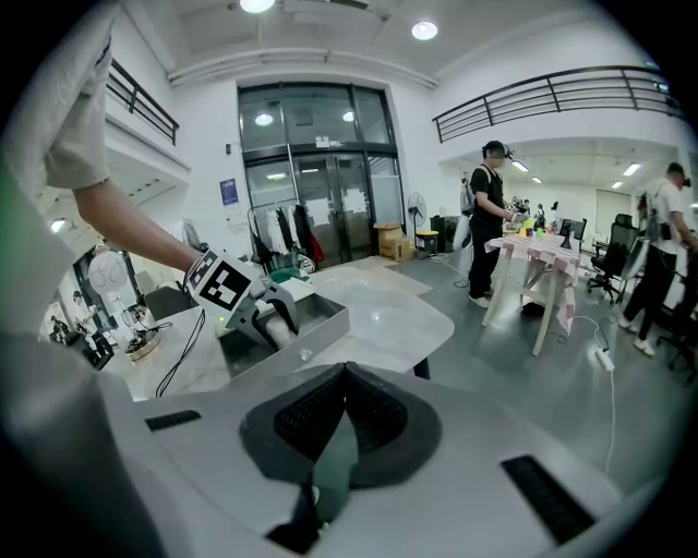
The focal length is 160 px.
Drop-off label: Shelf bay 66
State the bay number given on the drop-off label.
The drop-off label gives bay number 66.

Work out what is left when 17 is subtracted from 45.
Subtracting 17 from 45 leaves 28.

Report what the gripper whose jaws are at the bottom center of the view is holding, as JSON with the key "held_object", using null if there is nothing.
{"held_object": null}

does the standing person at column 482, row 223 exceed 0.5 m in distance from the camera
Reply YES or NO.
YES

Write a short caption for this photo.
People working in a bright robotics workspace

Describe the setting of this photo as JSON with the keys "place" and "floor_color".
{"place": "large indoor workspace", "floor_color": "grey"}

